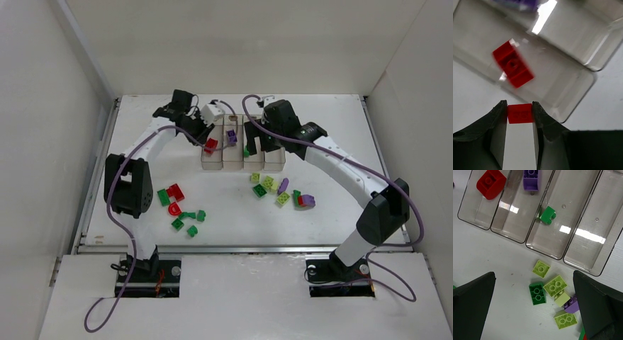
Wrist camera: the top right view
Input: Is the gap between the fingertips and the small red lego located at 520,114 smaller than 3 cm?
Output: Yes.
